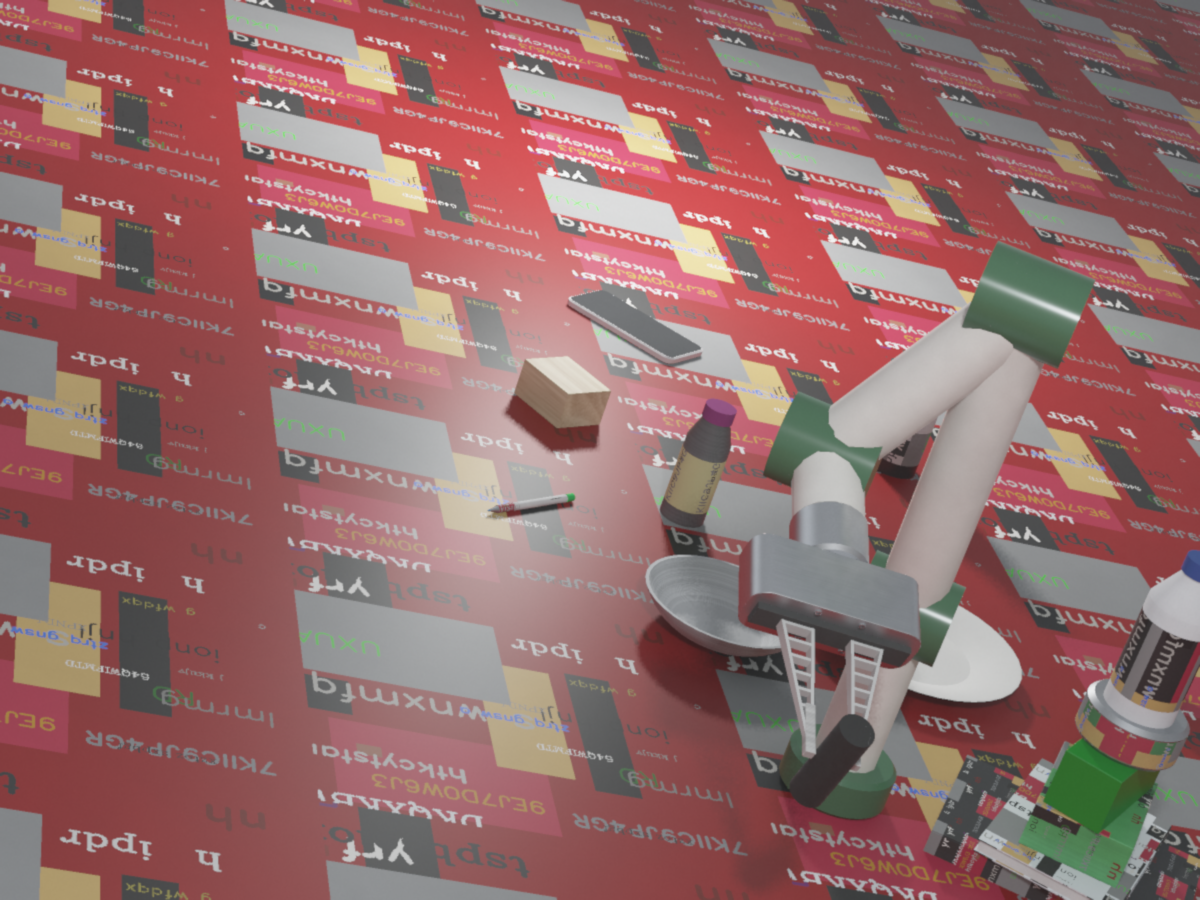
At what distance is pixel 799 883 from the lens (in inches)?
82.33

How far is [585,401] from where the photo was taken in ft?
8.82

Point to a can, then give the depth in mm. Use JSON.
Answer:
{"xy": [1128, 734], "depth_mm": 2142}

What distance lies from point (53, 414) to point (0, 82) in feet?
2.52

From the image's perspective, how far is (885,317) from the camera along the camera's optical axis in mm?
3240

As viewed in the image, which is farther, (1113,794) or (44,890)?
(1113,794)

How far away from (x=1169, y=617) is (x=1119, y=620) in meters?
0.58

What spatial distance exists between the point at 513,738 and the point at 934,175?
6.009ft

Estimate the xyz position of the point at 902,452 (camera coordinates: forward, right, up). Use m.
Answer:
(2.818, 0.308, -0.003)

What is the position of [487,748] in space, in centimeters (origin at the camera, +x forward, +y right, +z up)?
(212.4, -8.6, -22.9)

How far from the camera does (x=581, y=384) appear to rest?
2.70m

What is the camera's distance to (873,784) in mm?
2187

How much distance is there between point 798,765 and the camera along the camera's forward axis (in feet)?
7.20

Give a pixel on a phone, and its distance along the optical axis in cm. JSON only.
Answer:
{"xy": [635, 326], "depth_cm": 295.4}

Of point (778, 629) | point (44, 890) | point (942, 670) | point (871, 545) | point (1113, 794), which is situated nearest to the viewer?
point (44, 890)

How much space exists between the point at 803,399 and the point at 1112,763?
0.39 meters

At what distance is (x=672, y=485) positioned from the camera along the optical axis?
8.438 feet

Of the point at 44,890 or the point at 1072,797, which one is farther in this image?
the point at 1072,797

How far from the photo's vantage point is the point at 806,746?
6.104ft
